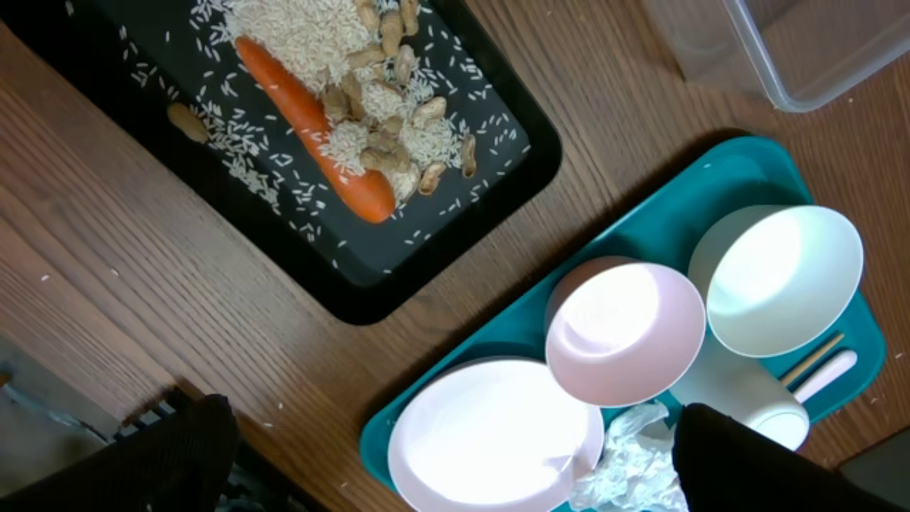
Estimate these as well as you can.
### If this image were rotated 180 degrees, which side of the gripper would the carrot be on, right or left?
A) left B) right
B)

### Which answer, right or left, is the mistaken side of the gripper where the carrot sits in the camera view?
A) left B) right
B)

